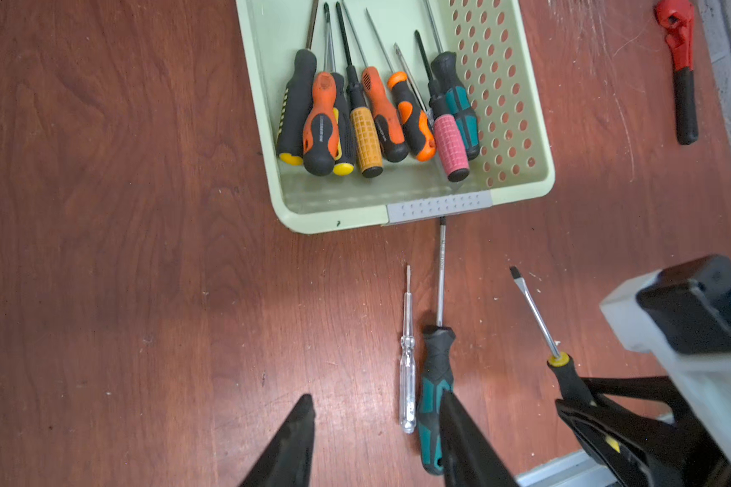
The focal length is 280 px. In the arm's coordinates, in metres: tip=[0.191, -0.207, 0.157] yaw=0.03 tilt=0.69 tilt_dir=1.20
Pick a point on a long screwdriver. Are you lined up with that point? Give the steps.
Long screwdriver: pixel (443, 63)
Going straight down, the gripper lands at: (322, 338)
Offset right in the picture ≈ 0.105 m
Offset up in the picture ≈ 0.236 m
Picture right, in the arm's axes = (cos(yaw), sin(yaw)) = (cos(0.03), sin(0.03)) = (1.000, 0.030)
Picture up, in the arm's axes = (-sin(yaw), cos(yaw)) = (-0.030, 1.000)
Move = offset right × picture right + offset up × picture up = 0.105 × (1.000, 0.030) + 0.236 × (-0.030, 1.000) = (0.098, 0.239) m
Target = tip + move = (0.191, -0.207) + (0.098, 0.239) = (0.289, 0.032) m
Length of the move = √(0.098² + 0.239²) = 0.258 m
Lined up (within 0.02 m)? 0.258 ≥ 0.02, so no
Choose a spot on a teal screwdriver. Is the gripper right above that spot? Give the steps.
Teal screwdriver: pixel (437, 372)
Going straight down, the gripper lands at: (322, 338)
Offset right in the picture ≈ 0.092 m
Offset up in the picture ≈ -0.028 m
Picture right, in the arm's axes = (cos(yaw), sin(yaw)) = (cos(0.03), sin(0.03)) = (1.000, 0.030)
Picture up, in the arm's axes = (-sin(yaw), cos(yaw)) = (-0.030, 1.000)
Move = offset right × picture right + offset up × picture up = 0.092 × (1.000, 0.030) + (-0.028) × (-0.030, 1.000) = (0.093, -0.025) m
Target = tip + move = (0.191, -0.207) + (0.093, -0.025) = (0.284, -0.232) m
Length of the move = √(0.093² + (-0.025)²) = 0.096 m
Lined up (within 0.02 m)? 0.096 ≥ 0.02, so no
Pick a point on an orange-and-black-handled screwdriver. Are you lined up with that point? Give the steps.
Orange-and-black-handled screwdriver: pixel (387, 121)
Going straight down, the gripper lands at: (322, 338)
Offset right in the picture ≈ 0.048 m
Offset up in the picture ≈ 0.171 m
Picture right, in the arm's axes = (cos(yaw), sin(yaw)) = (cos(0.03), sin(0.03)) = (1.000, 0.030)
Picture up, in the arm's axes = (-sin(yaw), cos(yaw)) = (-0.030, 1.000)
Move = offset right × picture right + offset up × picture up = 0.048 × (1.000, 0.030) + 0.171 × (-0.030, 1.000) = (0.043, 0.172) m
Target = tip + move = (0.191, -0.207) + (0.043, 0.172) = (0.234, -0.035) m
Length of the move = √(0.043² + 0.172²) = 0.177 m
Lined up (within 0.02 m)? 0.177 ≥ 0.02, so no
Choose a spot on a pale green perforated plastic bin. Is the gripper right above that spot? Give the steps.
Pale green perforated plastic bin: pixel (476, 9)
Going straight down, the gripper lands at: (322, 338)
Offset right in the picture ≈ 0.129 m
Offset up in the picture ≈ 0.276 m
Picture right, in the arm's axes = (cos(yaw), sin(yaw)) = (cos(0.03), sin(0.03)) = (1.000, 0.030)
Picture up, in the arm's axes = (-sin(yaw), cos(yaw)) = (-0.030, 1.000)
Move = offset right × picture right + offset up × picture up = 0.129 × (1.000, 0.030) + 0.276 × (-0.030, 1.000) = (0.121, 0.280) m
Target = tip + move = (0.191, -0.207) + (0.121, 0.280) = (0.312, 0.073) m
Length of the move = √(0.121² + 0.280²) = 0.305 m
Lined up (within 0.02 m)? 0.305 ≥ 0.02, so no
